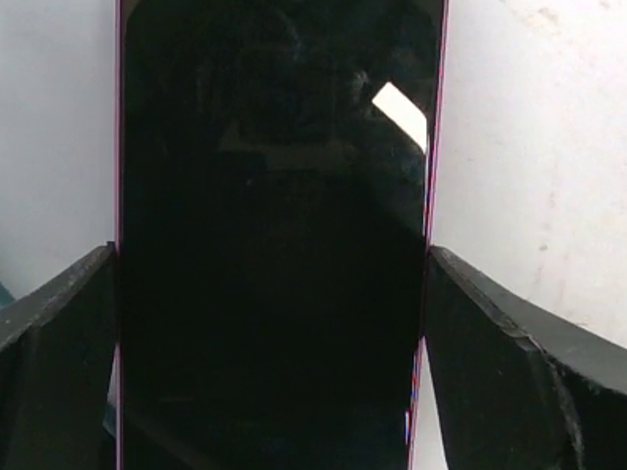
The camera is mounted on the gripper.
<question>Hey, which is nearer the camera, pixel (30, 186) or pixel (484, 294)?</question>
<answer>Pixel (484, 294).</answer>
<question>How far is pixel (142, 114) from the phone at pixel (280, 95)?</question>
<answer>~3.0 centimeters.</answer>
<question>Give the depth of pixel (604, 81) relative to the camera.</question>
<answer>~14.4 centimeters.</answer>
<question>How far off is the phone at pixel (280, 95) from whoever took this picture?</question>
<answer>~13.3 centimeters.</answer>
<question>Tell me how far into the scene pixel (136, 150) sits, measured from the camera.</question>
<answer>~13.4 centimeters.</answer>
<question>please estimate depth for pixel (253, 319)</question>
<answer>~14.4 centimeters.</answer>
